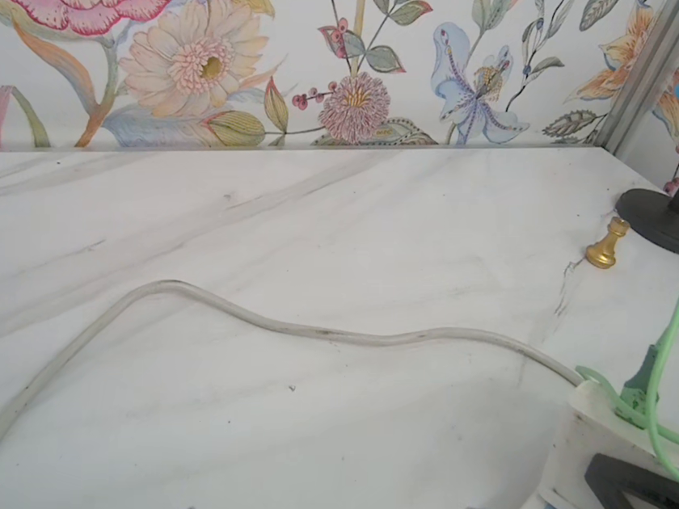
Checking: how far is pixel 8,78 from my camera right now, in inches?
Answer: 17.8 in.
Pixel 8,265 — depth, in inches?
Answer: It's 13.9 in away.
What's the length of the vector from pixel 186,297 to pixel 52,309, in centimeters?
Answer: Looks like 8.1 cm.
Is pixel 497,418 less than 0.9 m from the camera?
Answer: yes
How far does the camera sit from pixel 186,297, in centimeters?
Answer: Its depth is about 37.2 cm.
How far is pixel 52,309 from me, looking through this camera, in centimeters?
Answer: 33.5 cm, roughly.
